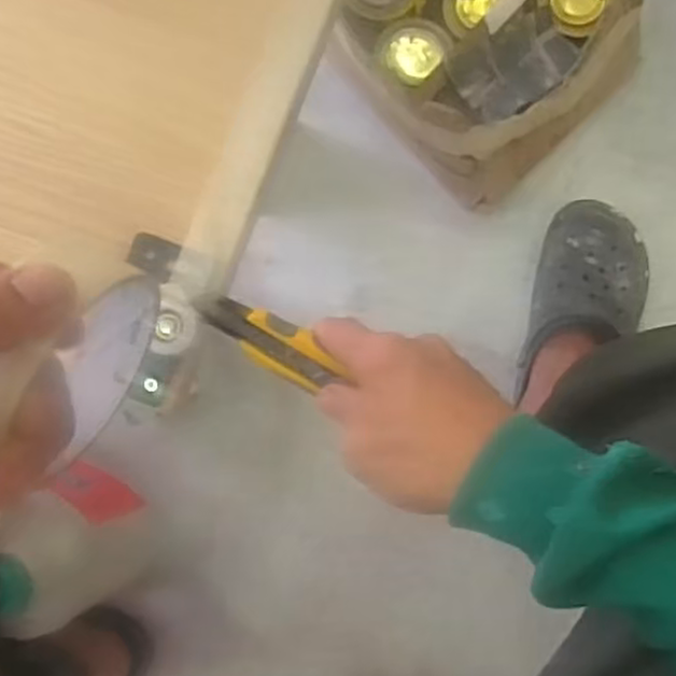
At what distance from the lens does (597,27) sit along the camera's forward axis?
26.65 inches

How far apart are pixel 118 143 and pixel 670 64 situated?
23.02 inches

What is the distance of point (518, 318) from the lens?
760 millimetres

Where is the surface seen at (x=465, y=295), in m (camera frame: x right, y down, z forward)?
(0.131, -0.041, 0.769)

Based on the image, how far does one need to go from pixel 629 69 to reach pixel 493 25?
0.535 ft

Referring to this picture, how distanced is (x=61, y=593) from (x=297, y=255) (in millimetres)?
368

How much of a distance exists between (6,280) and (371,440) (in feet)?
0.54

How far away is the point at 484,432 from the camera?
33.8cm

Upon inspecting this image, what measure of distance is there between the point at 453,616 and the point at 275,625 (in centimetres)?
17.3

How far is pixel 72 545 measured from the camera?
0.60m

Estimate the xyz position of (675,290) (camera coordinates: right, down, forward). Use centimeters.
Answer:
(33.8, -4.7, 74.6)

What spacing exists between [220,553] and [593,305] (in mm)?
424

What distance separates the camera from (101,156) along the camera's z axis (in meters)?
0.44

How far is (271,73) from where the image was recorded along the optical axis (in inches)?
17.18

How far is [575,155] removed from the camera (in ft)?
2.55

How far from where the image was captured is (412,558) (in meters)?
0.75

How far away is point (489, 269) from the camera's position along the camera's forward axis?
2.523 ft

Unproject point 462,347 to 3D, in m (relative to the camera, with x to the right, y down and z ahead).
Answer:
(0.126, 0.010, 0.761)
